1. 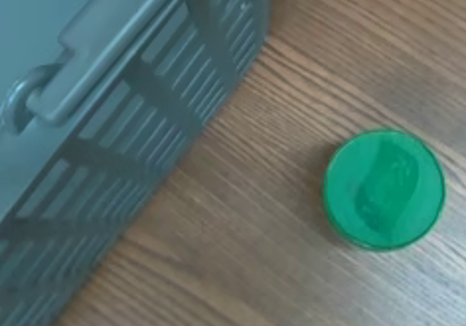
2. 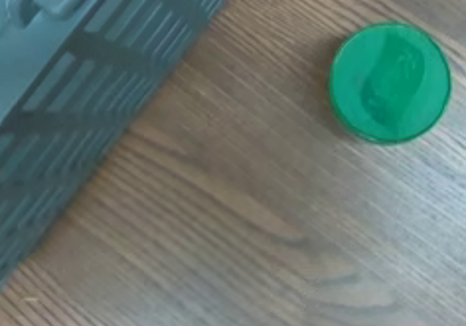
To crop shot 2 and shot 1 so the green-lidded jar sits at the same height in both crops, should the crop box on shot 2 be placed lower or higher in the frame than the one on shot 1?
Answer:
Higher
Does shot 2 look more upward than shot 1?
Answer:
No
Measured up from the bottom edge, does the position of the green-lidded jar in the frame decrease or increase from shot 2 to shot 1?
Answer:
Decrease
